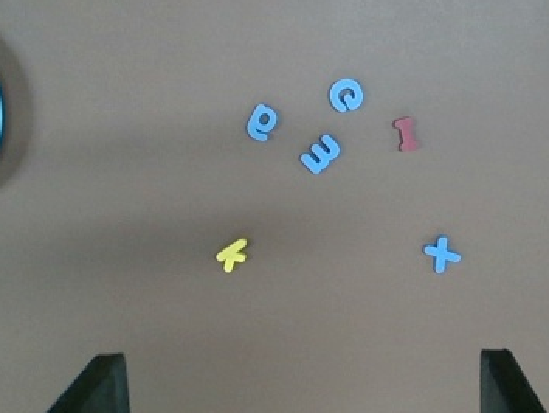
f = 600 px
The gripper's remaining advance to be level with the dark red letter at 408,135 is seventeen inches.
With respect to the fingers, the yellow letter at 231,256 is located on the left.
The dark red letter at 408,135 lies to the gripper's right.
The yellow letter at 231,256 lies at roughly twenty-three inches from the camera.
